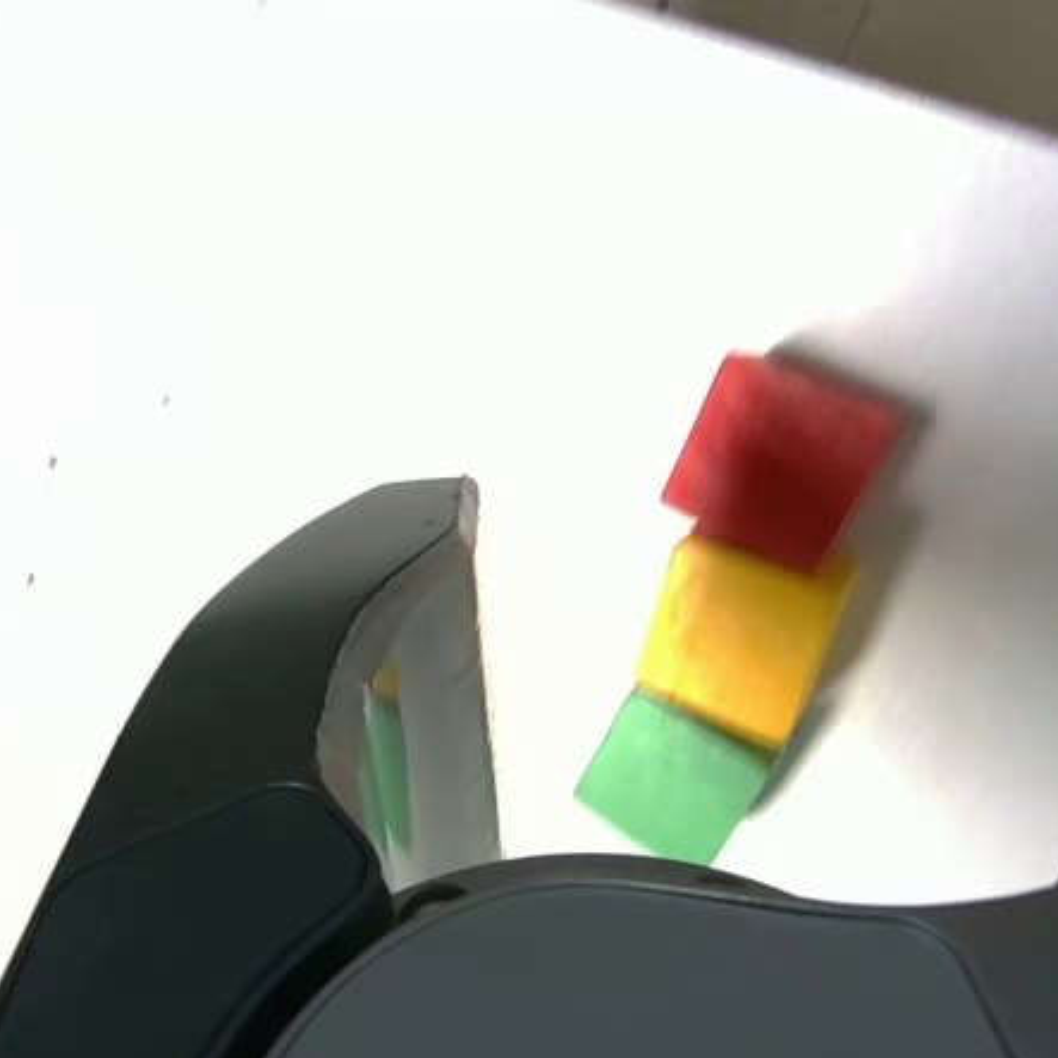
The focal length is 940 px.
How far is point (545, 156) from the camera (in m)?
0.26
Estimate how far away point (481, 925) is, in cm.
6.1
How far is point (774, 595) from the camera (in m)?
0.22
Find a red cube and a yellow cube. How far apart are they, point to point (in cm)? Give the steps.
Red cube: at (777, 464), depth ≈ 20.9 cm
Yellow cube: at (741, 634), depth ≈ 22.2 cm
Difference in the image plane ≈ 3.9 cm
Depth difference = 22.2 − 20.9 = 1.3 cm
Straight-line distance = √(difference in the image plane² + depth difference²) = √(3.9² + 1.3²) = 4.1 cm
